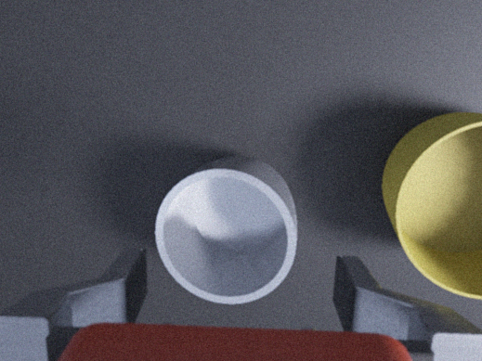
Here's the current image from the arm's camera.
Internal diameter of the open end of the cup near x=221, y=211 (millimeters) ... 77 millimeters
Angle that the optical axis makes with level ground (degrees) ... 73 degrees
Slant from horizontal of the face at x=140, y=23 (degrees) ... 0 degrees
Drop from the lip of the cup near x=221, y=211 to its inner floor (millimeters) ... 54 millimeters
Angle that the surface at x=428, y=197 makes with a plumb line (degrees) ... 90 degrees
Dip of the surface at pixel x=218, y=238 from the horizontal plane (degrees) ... 0 degrees
